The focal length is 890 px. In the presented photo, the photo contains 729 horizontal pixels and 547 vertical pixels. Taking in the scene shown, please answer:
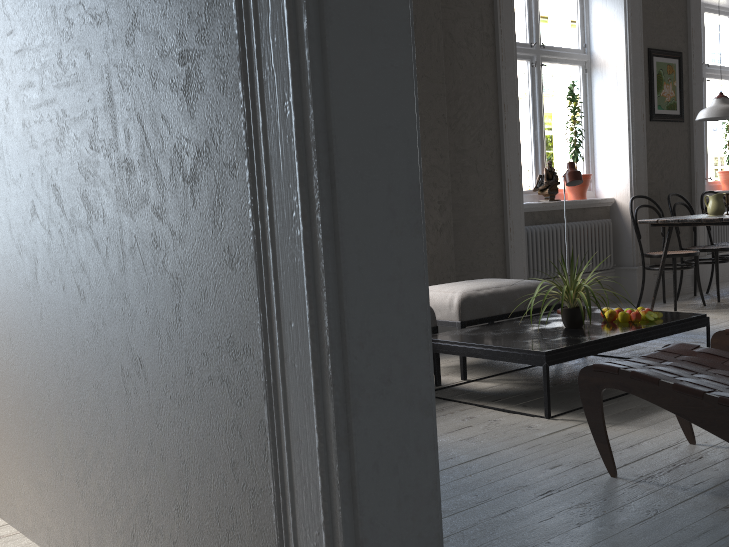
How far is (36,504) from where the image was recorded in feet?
8.81

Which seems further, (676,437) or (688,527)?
(676,437)

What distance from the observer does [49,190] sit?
2.32 metres

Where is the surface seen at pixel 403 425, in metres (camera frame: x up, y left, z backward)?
(-0.25, -0.06, -1.45)

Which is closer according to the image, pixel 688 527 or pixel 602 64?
pixel 688 527

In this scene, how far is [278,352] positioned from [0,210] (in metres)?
1.51

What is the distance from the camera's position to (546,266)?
22.6 feet

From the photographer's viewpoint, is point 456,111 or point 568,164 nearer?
point 568,164

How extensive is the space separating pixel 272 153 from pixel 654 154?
22.0 feet

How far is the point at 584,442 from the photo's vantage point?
10.9ft

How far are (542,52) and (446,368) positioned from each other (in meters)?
3.31

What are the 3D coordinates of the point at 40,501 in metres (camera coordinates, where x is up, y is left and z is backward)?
(-0.66, 0.94, -2.65)

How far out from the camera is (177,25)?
5.57 feet

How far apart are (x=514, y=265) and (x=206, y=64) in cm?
502

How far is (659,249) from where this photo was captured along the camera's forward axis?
7.62m

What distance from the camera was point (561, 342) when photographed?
392 cm

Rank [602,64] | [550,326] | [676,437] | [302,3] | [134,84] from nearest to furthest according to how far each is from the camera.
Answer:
1. [302,3]
2. [134,84]
3. [676,437]
4. [550,326]
5. [602,64]

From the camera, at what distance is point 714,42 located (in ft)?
50.0

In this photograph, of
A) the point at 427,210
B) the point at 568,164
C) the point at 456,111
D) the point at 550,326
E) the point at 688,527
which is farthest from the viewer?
the point at 456,111

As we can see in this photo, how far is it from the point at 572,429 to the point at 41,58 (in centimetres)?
237

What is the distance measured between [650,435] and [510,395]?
3.18 ft

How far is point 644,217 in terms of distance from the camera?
742 centimetres

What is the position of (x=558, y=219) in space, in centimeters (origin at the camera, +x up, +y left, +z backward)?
(44, -158, -710)
